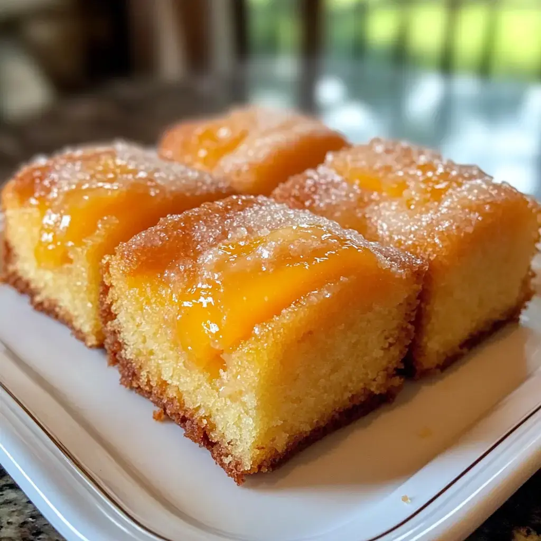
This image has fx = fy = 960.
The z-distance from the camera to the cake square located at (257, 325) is 22.3 centimeters.
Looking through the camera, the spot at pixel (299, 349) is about 22.4 centimeters away.
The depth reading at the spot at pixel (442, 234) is 25.4 centimeters.
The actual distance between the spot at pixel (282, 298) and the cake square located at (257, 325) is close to 0.9 centimeters.
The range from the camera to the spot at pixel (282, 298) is 22.6 centimeters.
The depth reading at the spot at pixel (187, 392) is 23.9 centimeters.
